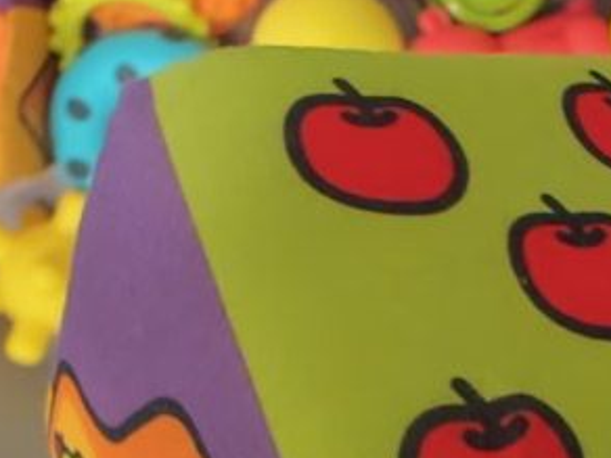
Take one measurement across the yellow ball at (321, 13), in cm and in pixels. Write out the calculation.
Actual size ≈ 5.0 cm
Opposite edges: (262, 10), (391, 17)
Size in pixels = √((391 - 262)² + (17 - 10)²) = 129 px
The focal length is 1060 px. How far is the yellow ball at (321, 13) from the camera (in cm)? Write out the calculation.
Distance from the camera = focal length × actual size / size in pixels = 1060 × 5.0 / 129 = 41.1 cm
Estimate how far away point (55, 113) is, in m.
0.440
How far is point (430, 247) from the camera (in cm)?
12.0
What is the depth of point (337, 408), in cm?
10.4
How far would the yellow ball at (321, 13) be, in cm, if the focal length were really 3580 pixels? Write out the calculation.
Distance from the camera = focal length × actual size / size in pixels = 3580 × 5.0 / 129 = 138.8 cm
